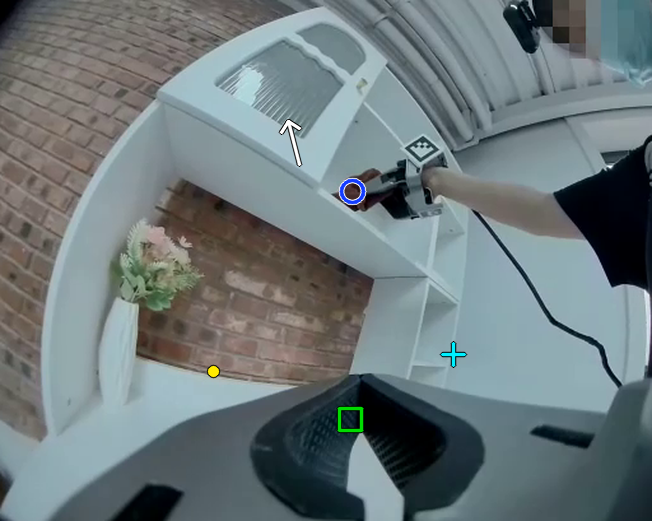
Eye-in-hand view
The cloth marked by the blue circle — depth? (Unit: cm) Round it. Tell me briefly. Depth: 42 cm.
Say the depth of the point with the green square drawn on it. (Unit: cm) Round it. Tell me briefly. Roughly 8 cm.
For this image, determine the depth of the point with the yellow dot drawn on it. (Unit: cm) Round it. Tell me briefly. Around 48 cm.
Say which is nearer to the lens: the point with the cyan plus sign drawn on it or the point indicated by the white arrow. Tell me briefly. It's the point indicated by the white arrow.
